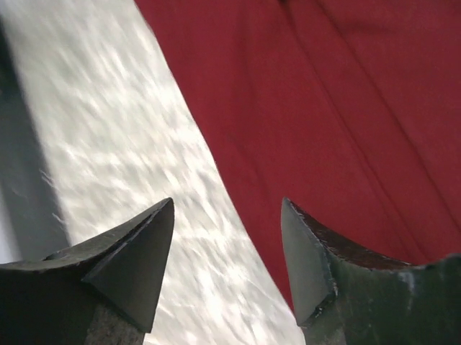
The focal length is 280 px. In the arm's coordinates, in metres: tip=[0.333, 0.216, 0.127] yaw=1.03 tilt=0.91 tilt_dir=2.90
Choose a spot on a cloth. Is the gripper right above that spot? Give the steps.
Cloth: pixel (324, 102)
Where the gripper would land: (275, 189)
Gap right in the image ≈ 0.042 m
Gap up in the image ≈ 0.073 m
Image right, in the arm's axes = (cos(yaw), sin(yaw)) = (cos(1.03), sin(1.03)) = (0.515, 0.857)
Image up, in the arm's axes = (-sin(yaw), cos(yaw)) = (-0.857, 0.515)
Move = gap right × image right + gap up × image up = 0.042 × (0.515, 0.857) + 0.073 × (-0.857, 0.515) = (-0.041, 0.074) m
Target = tip + move = (0.333, 0.216) + (-0.041, 0.074) = (0.292, 0.290) m
Distance to move = √((-0.041)² + 0.074²) = 0.085 m
Lined up (within 0.02 m)? 0.085 ≥ 0.02, so no
